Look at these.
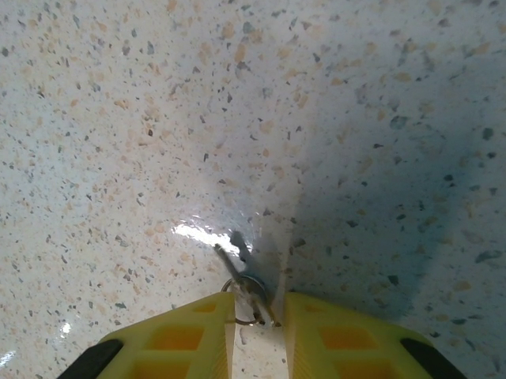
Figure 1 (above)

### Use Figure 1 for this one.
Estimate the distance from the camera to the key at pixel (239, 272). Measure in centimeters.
9.8 centimeters

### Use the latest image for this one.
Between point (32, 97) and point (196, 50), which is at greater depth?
Point (32, 97)

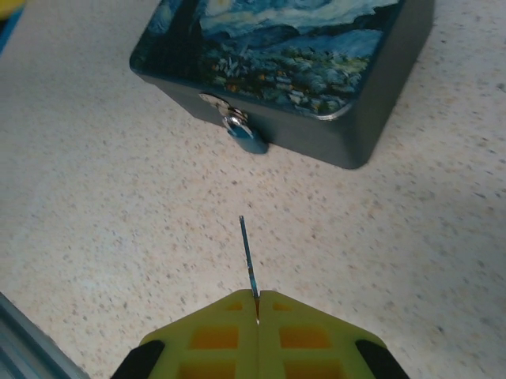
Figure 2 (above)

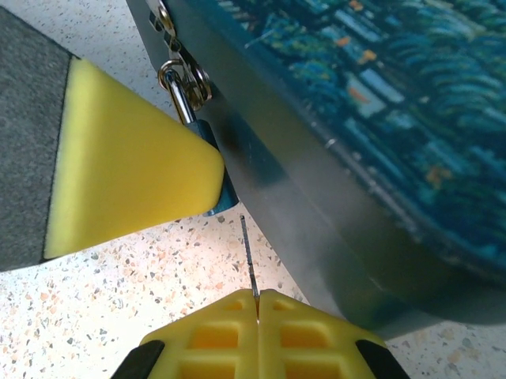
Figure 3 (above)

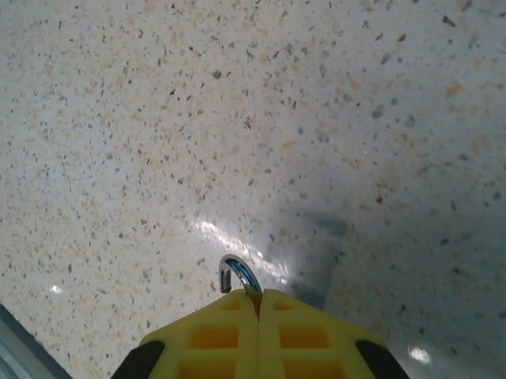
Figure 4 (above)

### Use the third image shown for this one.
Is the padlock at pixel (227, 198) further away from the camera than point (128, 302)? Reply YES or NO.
NO

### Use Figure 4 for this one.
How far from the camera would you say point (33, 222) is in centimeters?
18.7 centimeters

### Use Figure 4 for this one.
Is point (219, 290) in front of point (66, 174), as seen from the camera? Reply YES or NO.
YES

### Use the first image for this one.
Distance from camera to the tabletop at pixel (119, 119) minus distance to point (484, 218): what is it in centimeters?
3.6 centimeters

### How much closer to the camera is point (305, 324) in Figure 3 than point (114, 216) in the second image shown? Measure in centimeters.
22.1 centimeters

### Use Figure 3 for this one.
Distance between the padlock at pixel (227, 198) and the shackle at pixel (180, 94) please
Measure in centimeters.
3.1 centimeters

